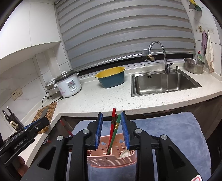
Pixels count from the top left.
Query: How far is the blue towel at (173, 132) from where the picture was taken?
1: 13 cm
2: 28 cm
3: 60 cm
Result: 2
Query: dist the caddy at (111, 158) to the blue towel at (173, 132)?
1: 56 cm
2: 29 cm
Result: 2
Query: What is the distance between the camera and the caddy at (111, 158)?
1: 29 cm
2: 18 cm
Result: 2
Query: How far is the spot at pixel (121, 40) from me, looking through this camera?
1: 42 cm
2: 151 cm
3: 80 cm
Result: 3
